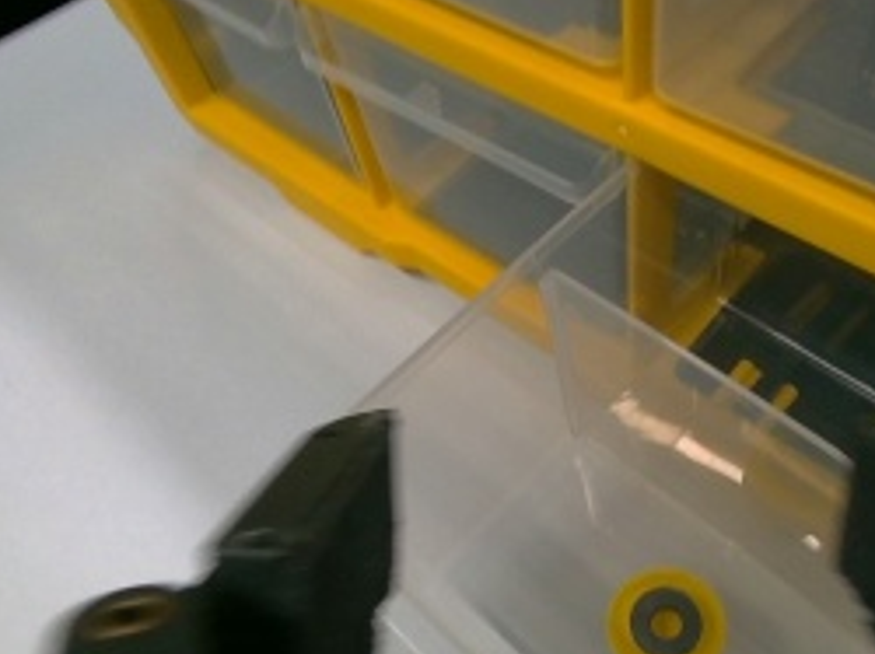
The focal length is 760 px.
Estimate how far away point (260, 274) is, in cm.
31.2
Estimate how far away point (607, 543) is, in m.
0.233
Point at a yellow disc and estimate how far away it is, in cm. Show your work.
Location: (666, 617)
Edges: (607, 626), (726, 626)
Size in the image = 726 - 607 = 119 px
True size ≈ 3.0 cm
Depth = focal length × true size / size in the image = 760 × 3.0 / 119 = 19.2 cm
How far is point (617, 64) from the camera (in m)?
0.160
